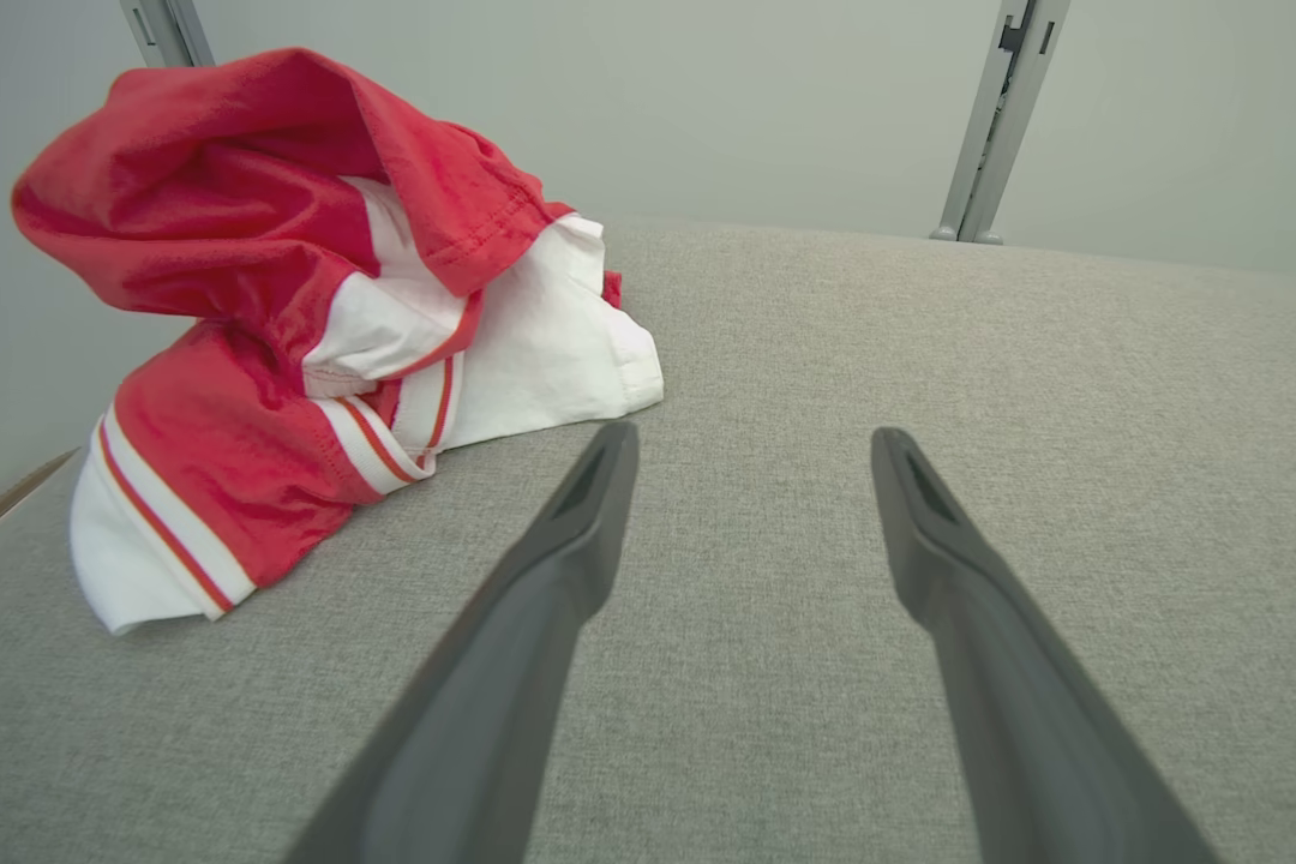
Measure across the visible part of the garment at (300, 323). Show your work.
Actual span ≈ 16.1 cm
Endpoints: (175, 68), (385, 496)
Apparent span = √((385 - 175)² + (496 - 68)²) = 477 px
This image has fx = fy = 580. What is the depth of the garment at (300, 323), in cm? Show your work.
Distance = focal length · actual span / apparent span = 580 · 16.1 / 477 = 19.6 cm
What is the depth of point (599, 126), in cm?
76.1
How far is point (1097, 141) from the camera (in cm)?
75.5
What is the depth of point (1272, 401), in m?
0.318
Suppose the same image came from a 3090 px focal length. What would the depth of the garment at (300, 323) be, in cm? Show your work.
Distance = focal length · actual span / apparent span = 3090 · 16.1 / 477 = 104.3 cm
